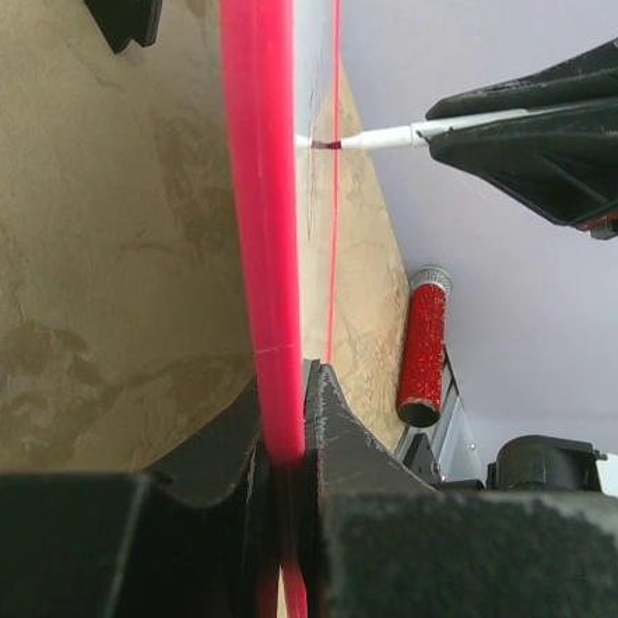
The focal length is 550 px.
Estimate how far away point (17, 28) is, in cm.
21.4
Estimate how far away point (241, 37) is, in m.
0.063
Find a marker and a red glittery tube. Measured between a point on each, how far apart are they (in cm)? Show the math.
Marker: pixel (417, 134), depth ≈ 22.1 cm
Red glittery tube: pixel (420, 400), depth ≈ 51.0 cm
Difference in the image plane ≈ 17.5 cm
Depth difference = 51.0 - 22.1 = 28.9 cm
Distance = √(difference in the image plane² + depth difference²) = √(17.5² + 28.9²) = 33.8 cm
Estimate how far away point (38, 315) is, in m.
0.194
